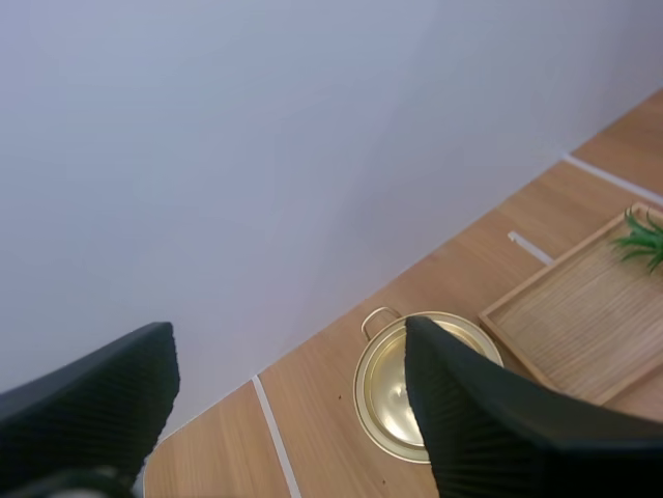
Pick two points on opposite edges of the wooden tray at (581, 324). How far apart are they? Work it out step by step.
True size: about 16.4 cm
Edge pixels: (550, 264), (635, 384)
Apparent size = sqrt((635 - 550)^2 + (384 - 264)^2) = 147 px
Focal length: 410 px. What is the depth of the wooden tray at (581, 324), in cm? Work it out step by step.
Depth = focal length * true size / apparent size = 410 * 16.4 / 147 = 45.7 cm
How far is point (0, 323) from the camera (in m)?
0.406
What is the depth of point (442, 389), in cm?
8.8
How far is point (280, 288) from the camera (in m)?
0.548
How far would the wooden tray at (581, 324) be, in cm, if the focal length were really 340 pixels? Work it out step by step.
Depth = focal length * true size / apparent size = 340 * 16.4 / 147 = 37.9 cm
